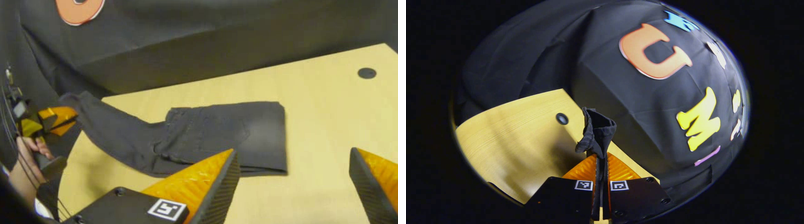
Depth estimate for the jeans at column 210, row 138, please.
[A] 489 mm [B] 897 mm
A
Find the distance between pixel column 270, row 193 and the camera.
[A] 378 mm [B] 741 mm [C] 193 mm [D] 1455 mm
A
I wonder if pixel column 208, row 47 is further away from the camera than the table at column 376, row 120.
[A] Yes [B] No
A
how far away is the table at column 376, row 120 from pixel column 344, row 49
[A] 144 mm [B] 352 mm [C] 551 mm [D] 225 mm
B
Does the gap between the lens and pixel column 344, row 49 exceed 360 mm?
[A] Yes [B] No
A
